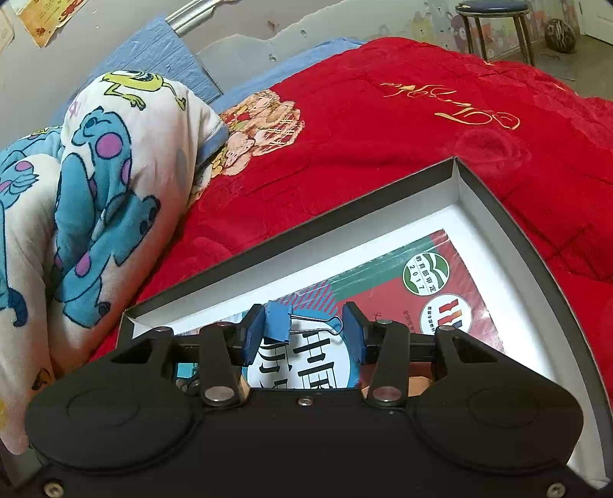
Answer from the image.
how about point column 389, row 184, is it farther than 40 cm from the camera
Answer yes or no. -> no
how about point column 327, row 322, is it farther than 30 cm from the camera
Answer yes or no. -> no
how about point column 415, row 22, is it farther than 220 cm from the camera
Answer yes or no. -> no
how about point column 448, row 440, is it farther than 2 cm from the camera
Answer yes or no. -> yes
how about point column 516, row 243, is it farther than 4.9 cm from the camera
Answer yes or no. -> yes
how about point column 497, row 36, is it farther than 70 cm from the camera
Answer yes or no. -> yes
